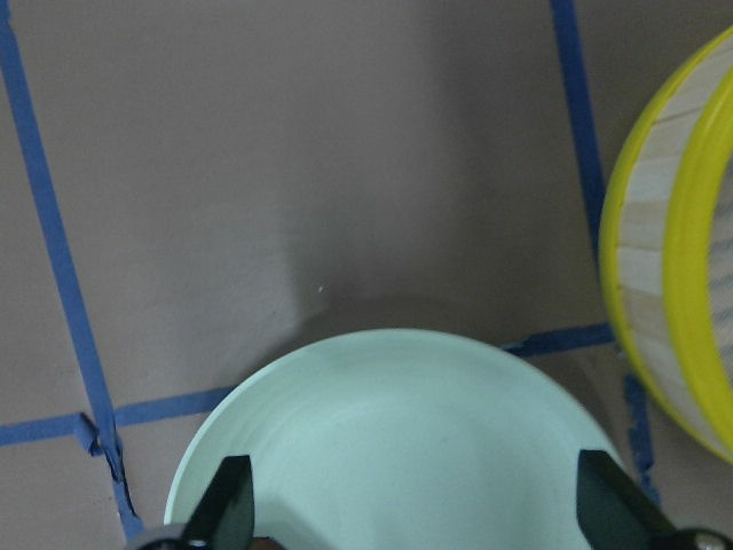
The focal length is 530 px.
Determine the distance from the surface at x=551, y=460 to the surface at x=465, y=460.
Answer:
Estimated: 3.7 cm.
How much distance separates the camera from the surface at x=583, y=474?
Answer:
I'd say 14.2 cm.
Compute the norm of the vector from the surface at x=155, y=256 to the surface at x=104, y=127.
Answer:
approx 6.1 cm
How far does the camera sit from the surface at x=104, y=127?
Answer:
Approximately 23.5 cm.
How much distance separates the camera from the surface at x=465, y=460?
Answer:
24.2 cm from the camera.
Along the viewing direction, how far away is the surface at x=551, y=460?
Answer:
I'd estimate 23.2 cm.
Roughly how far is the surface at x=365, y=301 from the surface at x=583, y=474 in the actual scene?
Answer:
roughly 12.2 cm
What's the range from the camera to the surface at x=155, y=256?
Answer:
Looks like 24.1 cm.
